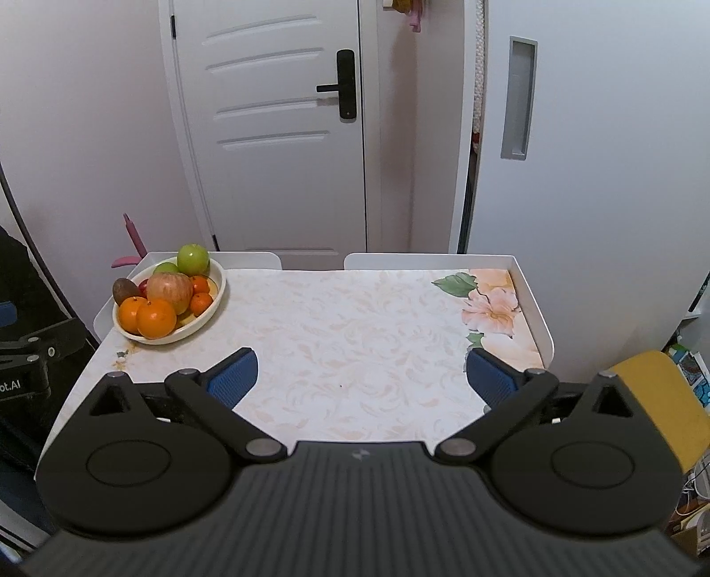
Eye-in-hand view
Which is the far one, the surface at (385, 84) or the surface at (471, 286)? surface at (385, 84)
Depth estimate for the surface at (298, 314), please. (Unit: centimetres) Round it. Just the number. 47
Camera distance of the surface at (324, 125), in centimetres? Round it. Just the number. 121
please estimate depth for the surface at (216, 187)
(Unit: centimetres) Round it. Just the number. 140
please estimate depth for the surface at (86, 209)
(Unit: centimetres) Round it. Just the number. 77
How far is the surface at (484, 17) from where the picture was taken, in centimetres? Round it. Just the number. 35
